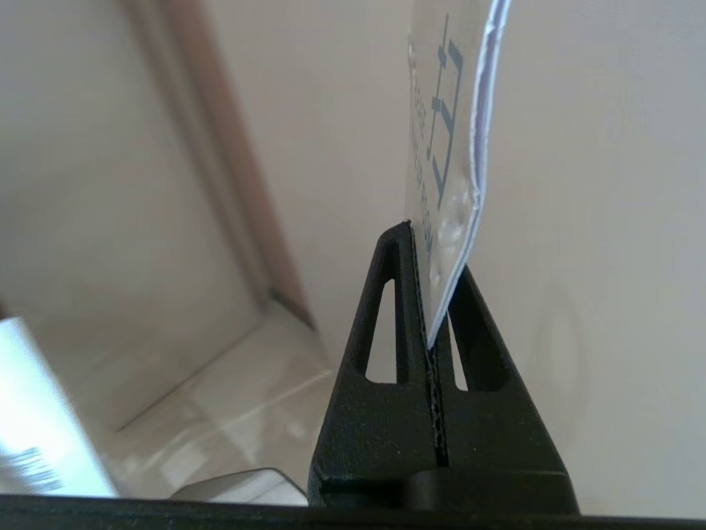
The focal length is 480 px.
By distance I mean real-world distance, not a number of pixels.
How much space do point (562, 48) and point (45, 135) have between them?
0.803m

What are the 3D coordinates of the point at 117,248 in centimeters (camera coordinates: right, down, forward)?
(-45.5, -3.2, 93.8)

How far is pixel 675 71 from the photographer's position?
0.879ft

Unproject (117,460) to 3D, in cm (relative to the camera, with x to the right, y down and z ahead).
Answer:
(-53.0, 44.1, 108.7)

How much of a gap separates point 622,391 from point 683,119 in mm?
289

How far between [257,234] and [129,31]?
1.513 ft

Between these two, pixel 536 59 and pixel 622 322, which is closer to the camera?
pixel 536 59

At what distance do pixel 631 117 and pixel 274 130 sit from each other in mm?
428

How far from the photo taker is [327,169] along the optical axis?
1.913 feet

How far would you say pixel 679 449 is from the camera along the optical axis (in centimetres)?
45.4

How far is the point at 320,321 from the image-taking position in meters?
0.923

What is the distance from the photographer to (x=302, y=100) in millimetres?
531

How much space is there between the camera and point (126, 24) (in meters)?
0.818

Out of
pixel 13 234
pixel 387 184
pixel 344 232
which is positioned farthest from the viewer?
pixel 13 234

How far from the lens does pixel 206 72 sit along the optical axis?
30.90 inches

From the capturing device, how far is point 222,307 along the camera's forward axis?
115.9 centimetres

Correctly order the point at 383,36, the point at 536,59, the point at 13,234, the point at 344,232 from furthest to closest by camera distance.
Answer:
the point at 13,234, the point at 344,232, the point at 383,36, the point at 536,59

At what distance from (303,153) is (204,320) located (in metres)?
0.667

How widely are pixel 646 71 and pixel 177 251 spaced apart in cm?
93.1

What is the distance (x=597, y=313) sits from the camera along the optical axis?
0.422 meters

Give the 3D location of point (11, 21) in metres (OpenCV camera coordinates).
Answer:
(-0.500, -0.356, 0.711)

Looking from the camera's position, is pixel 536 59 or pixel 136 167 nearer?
pixel 536 59

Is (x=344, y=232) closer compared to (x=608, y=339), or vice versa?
(x=608, y=339)
